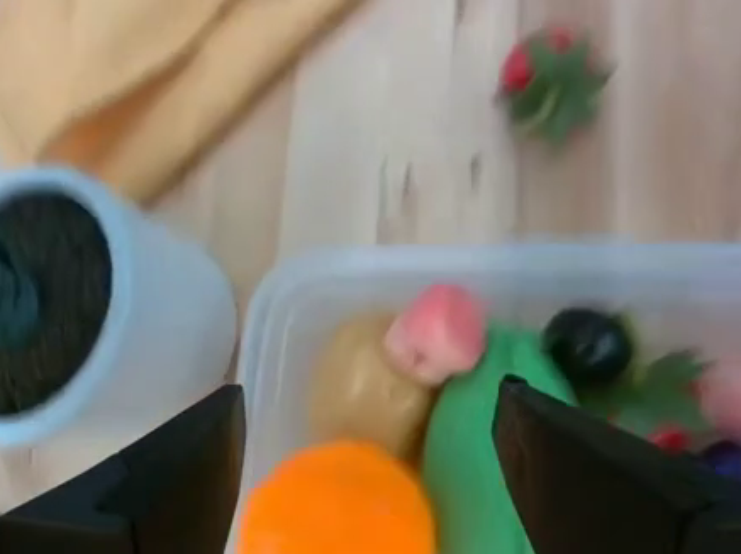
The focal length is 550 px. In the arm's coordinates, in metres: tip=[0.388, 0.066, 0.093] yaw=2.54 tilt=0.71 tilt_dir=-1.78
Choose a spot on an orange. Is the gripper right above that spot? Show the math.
Orange: pixel (336, 522)
Where the gripper would land: (414, 430)
Offset right in the picture ≈ -0.015 m
Offset up in the picture ≈ -0.025 m
Picture right, in the arm's axes = (cos(yaw), sin(yaw)) = (cos(2.54), sin(2.54)) = (-0.824, 0.566)
Picture up, in the arm's axes = (-sin(yaw), cos(yaw)) = (-0.566, -0.824)
Move = offset right · picture right + offset up · picture up = -0.015 · (-0.824, 0.566) + (-0.025) · (-0.566, -0.824) = (0.027, 0.012) m
Goal = tip + move = (0.388, 0.066) + (0.027, 0.012) = (0.415, 0.078) m
Length of the move = √(0.027² + 0.012²) = 0.030 m
Lined up (within 0.02 m)? 0.030 ≥ 0.02, so no
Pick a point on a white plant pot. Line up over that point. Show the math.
White plant pot: pixel (156, 365)
Where the gripper would land: (414, 430)
Offset right in the picture ≈ -0.084 m
Offset up in the picture ≈ 0.023 m
Picture right, in the arm's axes = (cos(yaw), sin(yaw)) = (cos(2.54), sin(2.54)) = (-0.824, 0.566)
Picture up, in the arm's axes = (-sin(yaw), cos(yaw)) = (-0.566, -0.824)
Move = offset right · picture right + offset up · picture up = -0.084 · (-0.824, 0.566) + 0.023 · (-0.566, -0.824) = (0.056, -0.066) m
Goal = tip + move = (0.388, 0.066) + (0.056, -0.066) = (0.444, 0.000) m
Length of the move = √(0.056² + (-0.066)²) = 0.087 m
Already lined up (within 0.02 m)? 0.087 ≥ 0.02, so no
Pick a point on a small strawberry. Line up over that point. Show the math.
Small strawberry: pixel (555, 75)
Where the gripper would land: (414, 430)
Offset right in the picture ≈ 0.055 m
Offset up in the picture ≈ 0.116 m
Picture right, in the arm's axes = (cos(yaw), sin(yaw)) = (cos(2.54), sin(2.54)) = (-0.824, 0.566)
Picture up, in the arm's axes = (-sin(yaw), cos(yaw)) = (-0.566, -0.824)
Move = offset right · picture right + offset up · picture up = 0.055 · (-0.824, 0.566) + 0.116 · (-0.566, -0.824) = (-0.111, -0.064) m
Goal = tip + move = (0.388, 0.066) + (-0.111, -0.064) = (0.277, 0.002) m
Length of the move = √((-0.111)² + (-0.064)²) = 0.128 m
Already lined up (within 0.02 m)? 0.128 ≥ 0.02, so no
